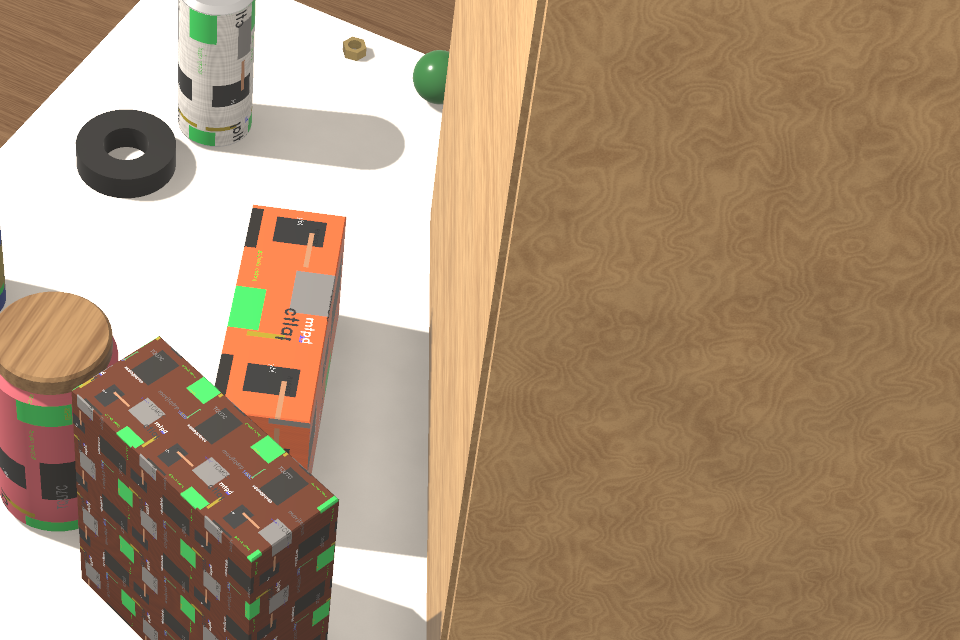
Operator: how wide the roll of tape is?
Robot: 0.2 ft
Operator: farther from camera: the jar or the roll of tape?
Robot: the roll of tape
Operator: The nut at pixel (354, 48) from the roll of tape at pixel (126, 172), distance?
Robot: 0.7 ft
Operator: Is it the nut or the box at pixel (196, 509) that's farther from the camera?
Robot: the nut
